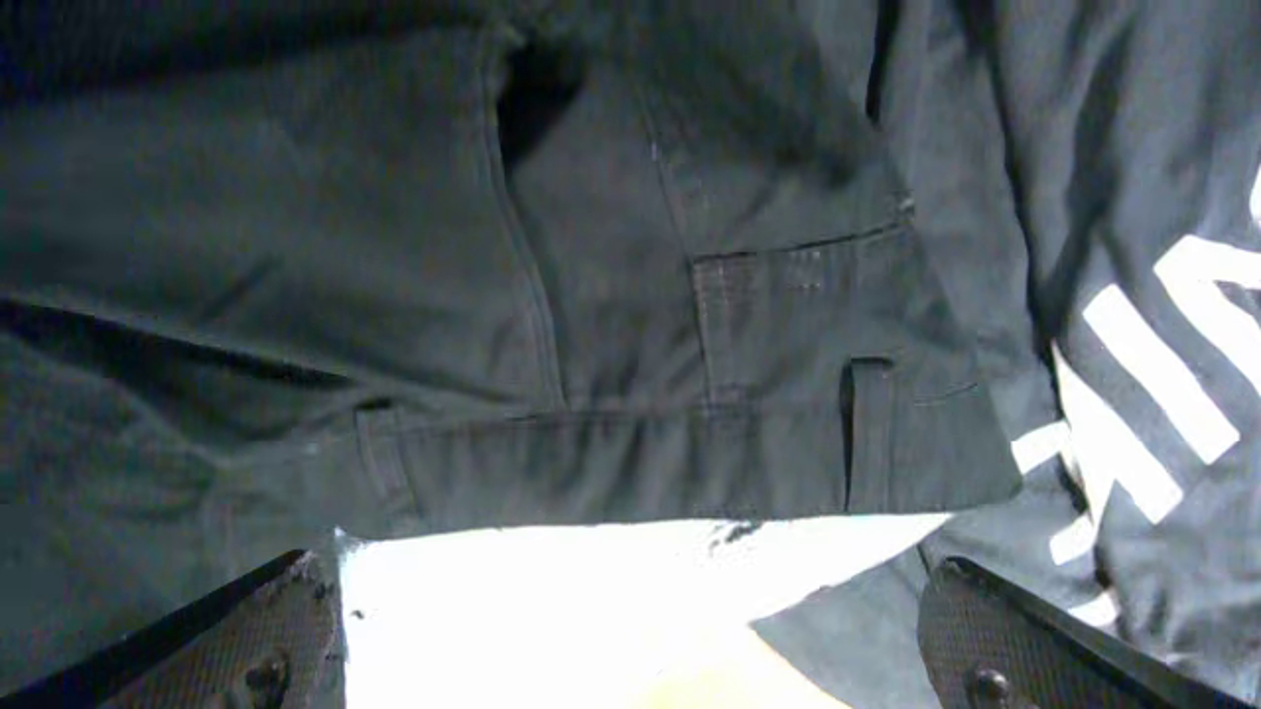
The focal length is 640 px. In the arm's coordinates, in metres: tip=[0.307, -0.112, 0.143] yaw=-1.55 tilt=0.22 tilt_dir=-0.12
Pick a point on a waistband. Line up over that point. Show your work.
Waistband: pixel (651, 426)
Where the gripper would land: (614, 369)
Offset right in the image ≈ 0.014 m
Offset up in the image ≈ -0.020 m
Image right, in the arm's axes = (cos(yaw), sin(yaw)) = (cos(-1.55), sin(-1.55)) = (0.021, -1.000)
Image up, in the arm's axes = (-sin(yaw), cos(yaw)) = (1.000, 0.021)
Move = offset right × image right + offset up × image up = 0.014 × (0.021, -1.000) + (-0.020) × (1.000, 0.021) = (-0.020, -0.014) m
Goal = tip + move = (0.307, -0.112) + (-0.020, -0.014) = (0.287, -0.126) m
Distance to move = √((-0.020)² + (-0.014)²) = 0.024 m
Lined up before moving (within 0.02 m)? 0.024 ≥ 0.02, so no
